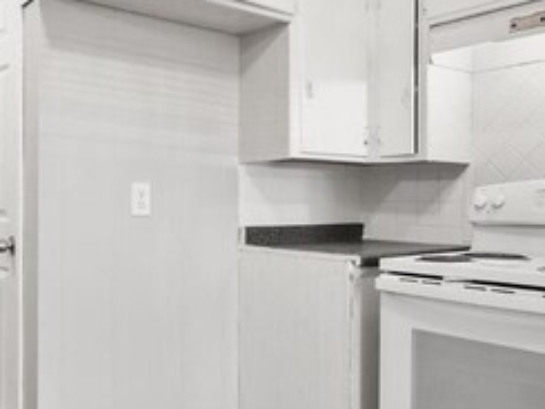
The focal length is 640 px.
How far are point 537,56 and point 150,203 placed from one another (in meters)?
1.62

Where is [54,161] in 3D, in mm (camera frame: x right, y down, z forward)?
(-788, -155, 2225)

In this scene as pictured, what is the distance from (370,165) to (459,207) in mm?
477

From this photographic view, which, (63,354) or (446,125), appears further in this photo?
(446,125)

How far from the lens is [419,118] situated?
2.75m

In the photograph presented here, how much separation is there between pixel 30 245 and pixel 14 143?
1.38 ft

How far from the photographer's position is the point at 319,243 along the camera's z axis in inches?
118

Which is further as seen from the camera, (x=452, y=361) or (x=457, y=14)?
(x=457, y=14)

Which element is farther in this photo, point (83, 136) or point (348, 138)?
point (348, 138)

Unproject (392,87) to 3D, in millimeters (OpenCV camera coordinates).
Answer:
(500, -500, 2829)

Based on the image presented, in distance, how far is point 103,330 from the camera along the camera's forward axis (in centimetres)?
235

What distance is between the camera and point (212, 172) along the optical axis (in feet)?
8.84

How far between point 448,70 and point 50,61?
1627 mm

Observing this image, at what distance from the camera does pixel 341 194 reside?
126 inches

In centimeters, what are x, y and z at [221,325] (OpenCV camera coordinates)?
(-23, 52, 274)

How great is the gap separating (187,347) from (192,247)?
42 centimetres

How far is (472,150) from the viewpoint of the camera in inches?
112

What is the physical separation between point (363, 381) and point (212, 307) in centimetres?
70

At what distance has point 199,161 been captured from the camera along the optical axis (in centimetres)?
264

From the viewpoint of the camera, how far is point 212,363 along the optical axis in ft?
8.89

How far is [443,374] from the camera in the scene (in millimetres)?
2107
